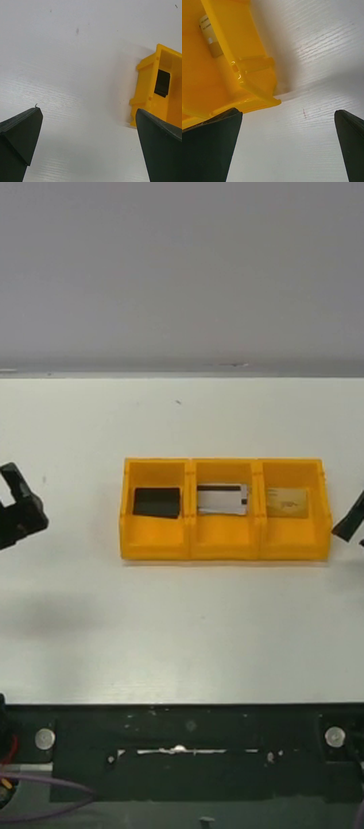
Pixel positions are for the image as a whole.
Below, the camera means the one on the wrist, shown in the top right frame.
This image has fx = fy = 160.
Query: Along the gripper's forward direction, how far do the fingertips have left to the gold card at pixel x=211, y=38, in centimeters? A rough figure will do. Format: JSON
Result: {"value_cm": 14}
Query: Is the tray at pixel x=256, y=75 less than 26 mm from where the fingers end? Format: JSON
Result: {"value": false}
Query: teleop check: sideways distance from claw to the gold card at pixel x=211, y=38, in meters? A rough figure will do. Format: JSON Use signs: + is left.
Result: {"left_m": 0.12}
